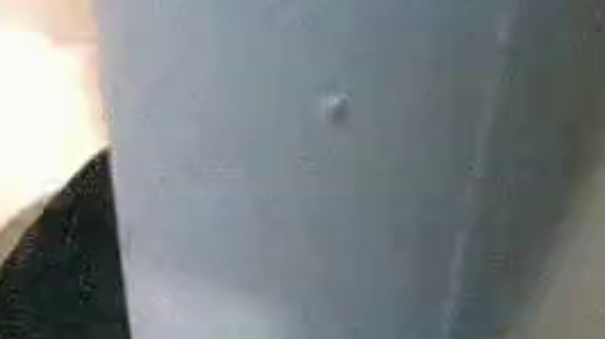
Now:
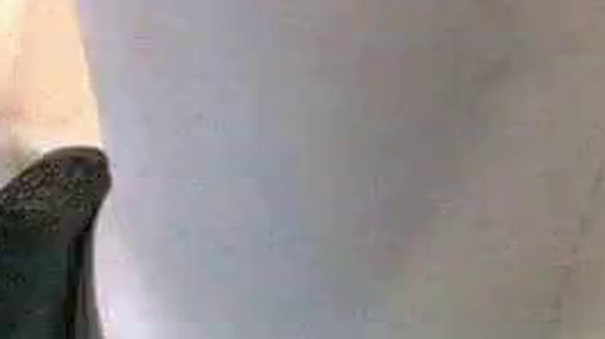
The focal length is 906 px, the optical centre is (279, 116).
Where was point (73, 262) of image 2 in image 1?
on the gripper
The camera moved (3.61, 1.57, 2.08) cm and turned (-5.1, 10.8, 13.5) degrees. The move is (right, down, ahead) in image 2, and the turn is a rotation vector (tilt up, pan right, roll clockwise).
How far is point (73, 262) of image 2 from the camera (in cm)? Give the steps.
In image 1: it moves with the camera, so can't triangulate
Depth by eye ≈ 8.2 cm
